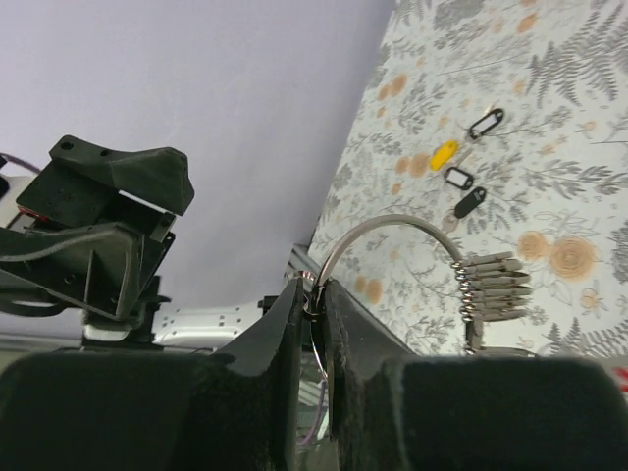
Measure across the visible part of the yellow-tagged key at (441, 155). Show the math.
True size ≈ 4.6 cm
Edges: (430, 167), (455, 142)
Apparent size = √((455 - 430)² + (167 - 142)²) = 35 px
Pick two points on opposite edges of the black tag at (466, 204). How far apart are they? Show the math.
True size ≈ 4.6 cm
Edges: (454, 215), (485, 190)
Apparent size = √((485 - 454)² + (215 - 190)²) = 40 px
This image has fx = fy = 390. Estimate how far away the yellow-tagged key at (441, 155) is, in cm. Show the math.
Depth = focal length × true size / apparent size = 390 × 4.6 / 35 = 51.3 cm
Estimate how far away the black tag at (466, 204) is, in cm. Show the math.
Depth = focal length × true size / apparent size = 390 × 4.6 / 40 = 44.8 cm
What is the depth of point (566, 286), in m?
0.346
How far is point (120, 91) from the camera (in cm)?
65.3
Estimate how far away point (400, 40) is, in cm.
67.5
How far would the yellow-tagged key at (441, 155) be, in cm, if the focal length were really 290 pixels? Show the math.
Depth = focal length × true size / apparent size = 290 × 4.6 / 35 = 38.1 cm
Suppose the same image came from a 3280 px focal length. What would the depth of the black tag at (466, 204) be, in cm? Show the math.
Depth = focal length × true size / apparent size = 3280 × 4.6 / 40 = 377.2 cm
